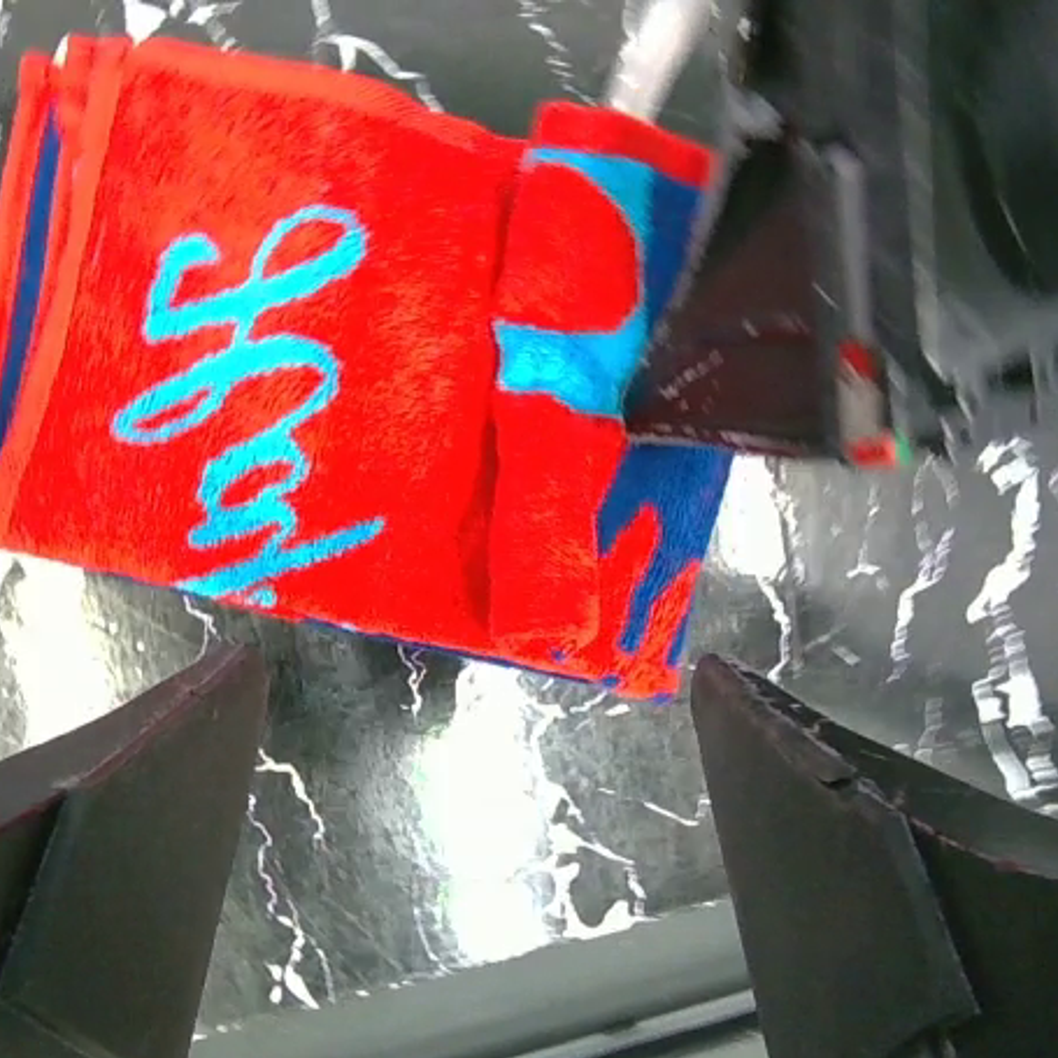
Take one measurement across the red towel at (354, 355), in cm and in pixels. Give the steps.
Real size ≈ 13.2 cm
Opposite edges: (296, 616), (412, 101)
Size in the image = √((412 - 296)² + (616 - 101)²) = 528 px
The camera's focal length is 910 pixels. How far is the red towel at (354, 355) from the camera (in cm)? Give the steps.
Distance from the camera = focal length × real size / size in the image = 910 × 13.2 / 528 = 22.8 cm
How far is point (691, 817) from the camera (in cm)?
26.9
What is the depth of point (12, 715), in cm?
22.8
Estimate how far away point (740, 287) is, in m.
0.179
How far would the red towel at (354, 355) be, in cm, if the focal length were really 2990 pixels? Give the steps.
Distance from the camera = focal length × real size / size in the image = 2990 × 13.2 / 528 = 74.8 cm
